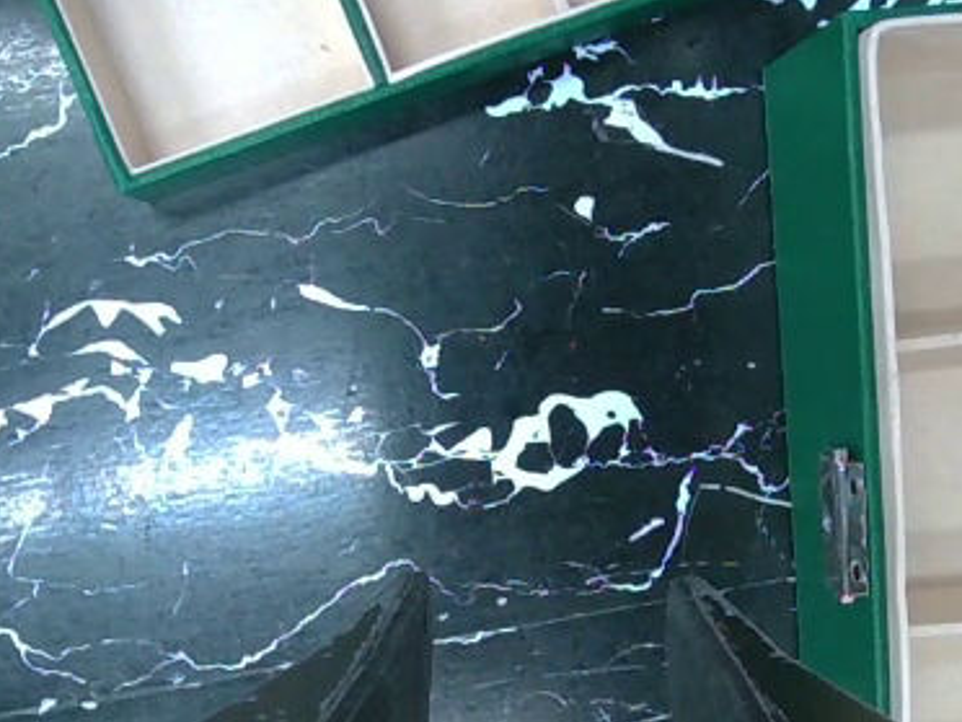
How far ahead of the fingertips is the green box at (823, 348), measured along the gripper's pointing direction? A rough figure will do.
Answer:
103 millimetres.
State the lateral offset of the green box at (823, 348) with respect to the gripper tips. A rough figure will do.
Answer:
68 millimetres to the right.
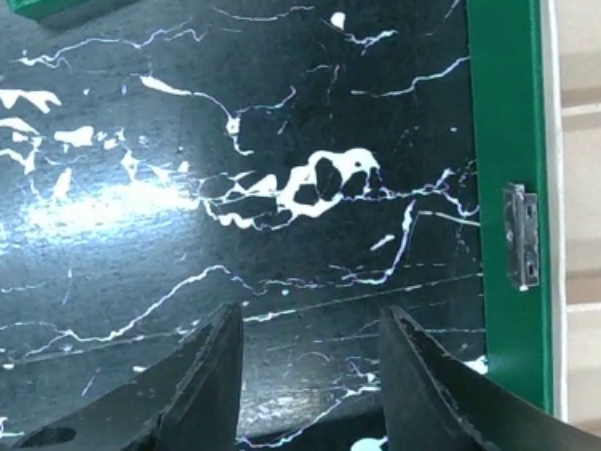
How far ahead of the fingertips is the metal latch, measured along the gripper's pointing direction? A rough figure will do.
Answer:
54 millimetres.
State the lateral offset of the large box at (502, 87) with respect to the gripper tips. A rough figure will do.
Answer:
69 millimetres to the right.
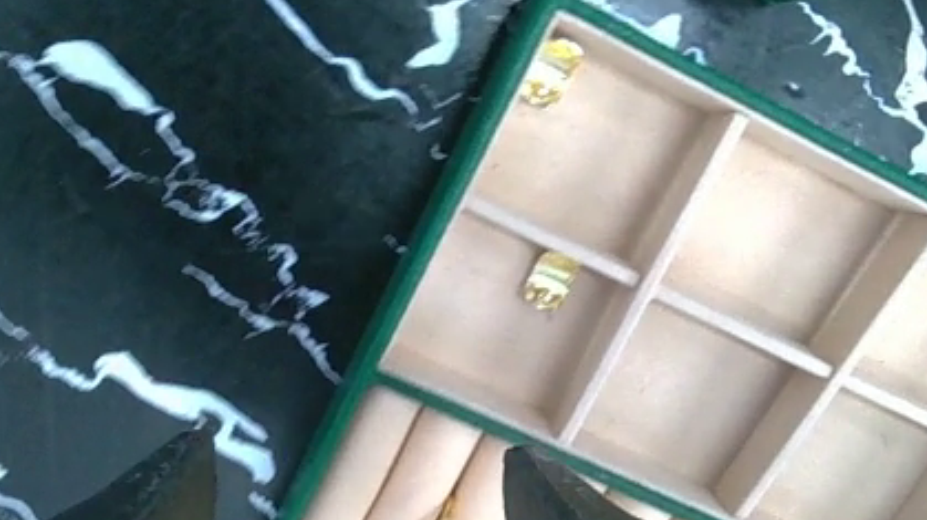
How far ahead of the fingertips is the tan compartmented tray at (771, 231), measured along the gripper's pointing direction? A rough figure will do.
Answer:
69 millimetres.
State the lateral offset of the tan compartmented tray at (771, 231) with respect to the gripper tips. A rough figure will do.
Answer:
94 millimetres to the right.
